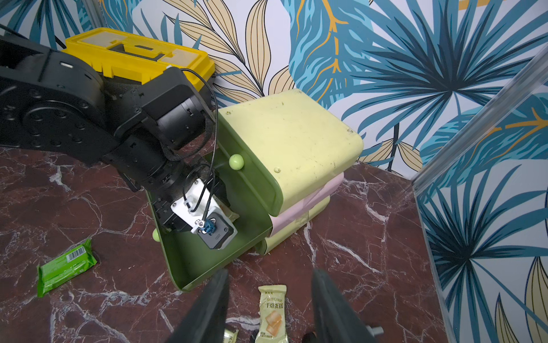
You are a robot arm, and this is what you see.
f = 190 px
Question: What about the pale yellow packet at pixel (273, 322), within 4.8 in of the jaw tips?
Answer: no

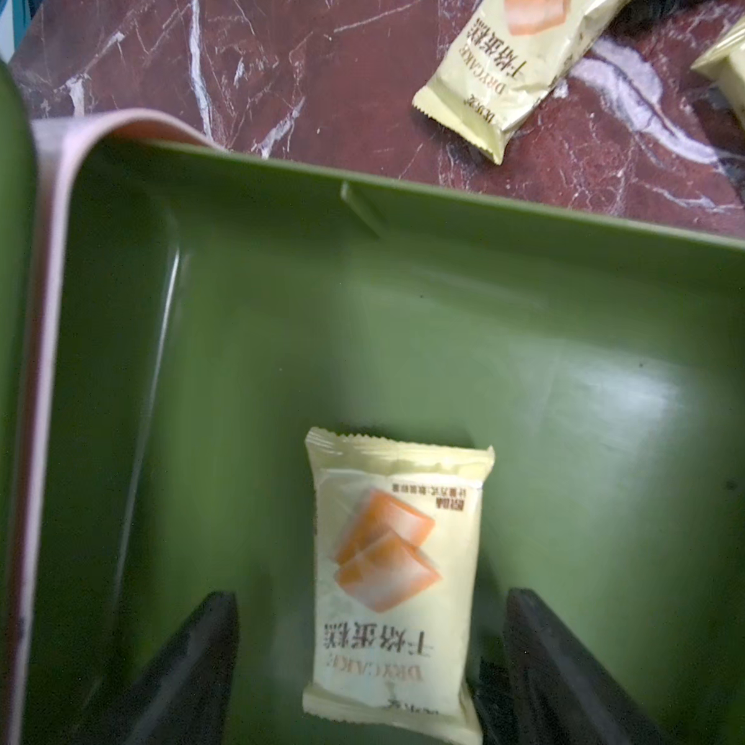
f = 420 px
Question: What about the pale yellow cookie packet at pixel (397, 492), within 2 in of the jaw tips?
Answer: yes

